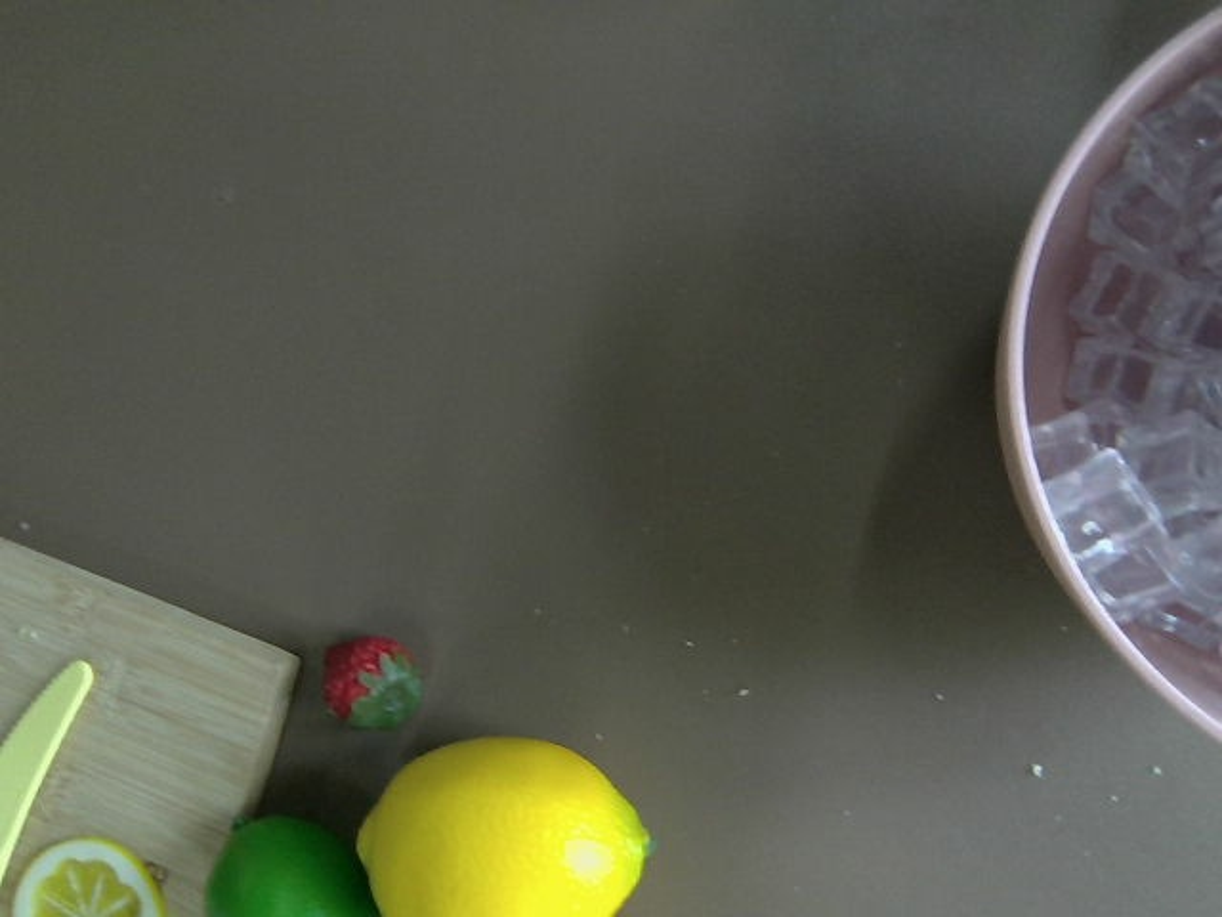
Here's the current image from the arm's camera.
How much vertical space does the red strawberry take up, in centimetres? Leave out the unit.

3.0

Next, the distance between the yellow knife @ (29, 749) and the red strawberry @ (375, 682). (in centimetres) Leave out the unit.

14.0

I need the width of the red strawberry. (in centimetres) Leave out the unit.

3.3

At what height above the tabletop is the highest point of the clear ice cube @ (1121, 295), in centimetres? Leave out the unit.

3.3

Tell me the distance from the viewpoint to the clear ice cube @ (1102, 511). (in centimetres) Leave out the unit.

23.2

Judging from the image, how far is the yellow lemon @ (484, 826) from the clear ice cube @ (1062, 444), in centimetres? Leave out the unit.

19.7

